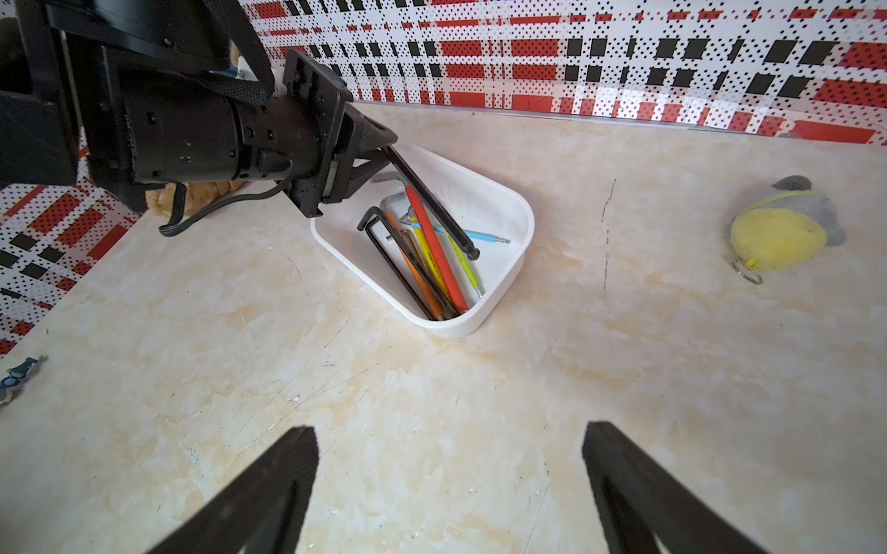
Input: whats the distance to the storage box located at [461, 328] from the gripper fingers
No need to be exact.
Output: 214 mm
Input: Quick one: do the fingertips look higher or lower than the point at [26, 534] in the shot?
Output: higher
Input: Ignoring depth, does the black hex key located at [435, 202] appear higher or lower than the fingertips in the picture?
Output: higher
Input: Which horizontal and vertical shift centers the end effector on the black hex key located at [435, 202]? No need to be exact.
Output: 11 mm left; 8 mm up
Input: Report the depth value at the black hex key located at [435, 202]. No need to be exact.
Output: 313 mm
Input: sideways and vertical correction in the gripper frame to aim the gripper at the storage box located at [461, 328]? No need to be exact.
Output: 15 mm right; 95 mm down
